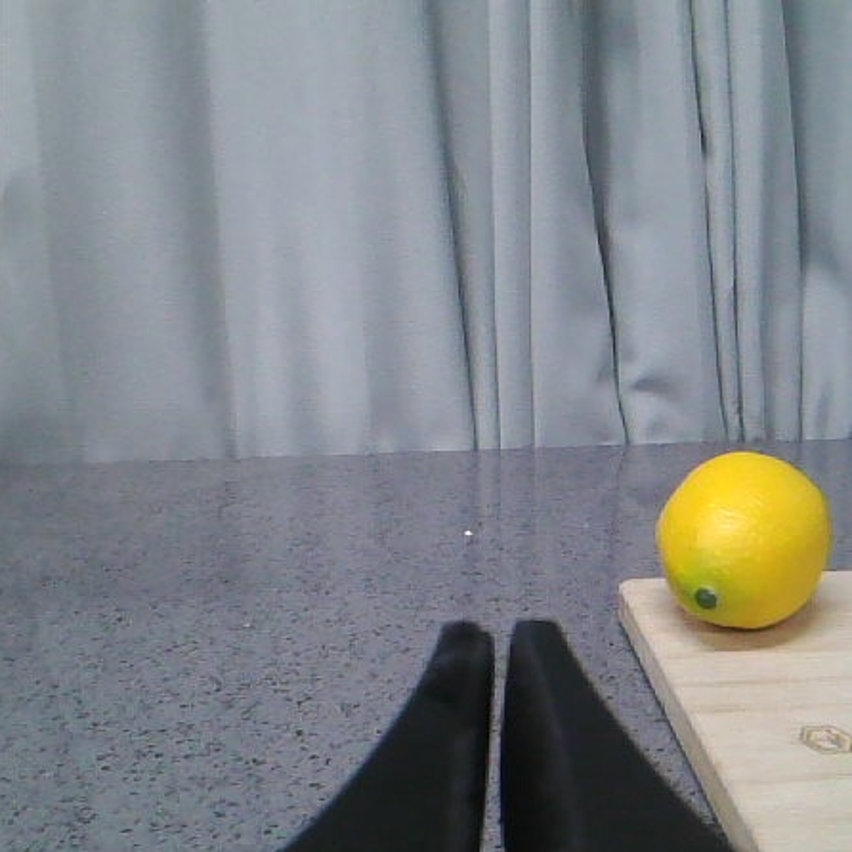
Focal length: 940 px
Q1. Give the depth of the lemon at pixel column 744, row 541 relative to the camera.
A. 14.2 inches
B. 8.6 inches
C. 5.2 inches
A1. A

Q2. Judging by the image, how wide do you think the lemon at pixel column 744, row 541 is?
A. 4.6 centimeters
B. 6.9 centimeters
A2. B

